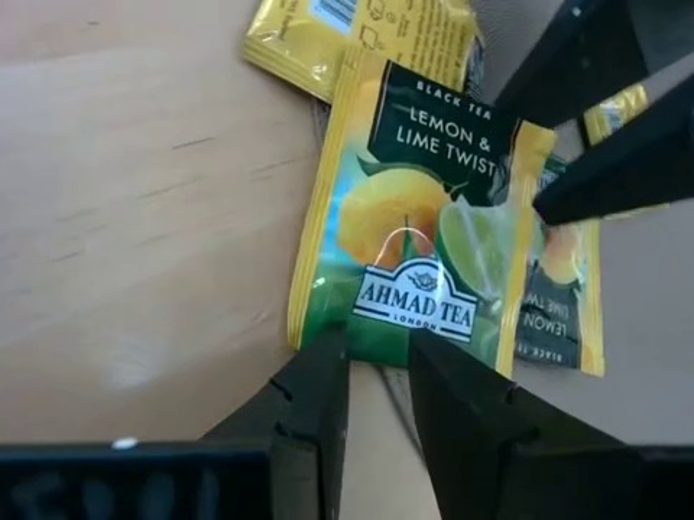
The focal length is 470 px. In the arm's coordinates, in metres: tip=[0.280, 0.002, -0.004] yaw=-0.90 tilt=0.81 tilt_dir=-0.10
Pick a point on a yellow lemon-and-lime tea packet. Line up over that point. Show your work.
Yellow lemon-and-lime tea packet: at (414, 237)
Going straight down, the gripper lands at: (381, 346)
Gap right in the picture ≈ 0.000 m
Gap up in the picture ≈ 0.024 m
Picture right, in the arm's axes = (cos(yaw), sin(yaw)) = (cos(-0.90), sin(-0.90)) = (0.622, -0.783)
Picture up, in the arm's axes = (-sin(yaw), cos(yaw)) = (0.783, 0.622)
Move = gap right × picture right + gap up × picture up = 0.000 × (0.622, -0.783) + 0.024 × (0.783, 0.622) = (0.019, 0.015) m
Goal = tip + move = (0.280, 0.002) + (0.019, 0.015) = (0.299, 0.017) m
Length of the move = √(0.019² + 0.015²) = 0.024 m
Already lined up (within 0.02 m)? 0.024 ≥ 0.02, so no
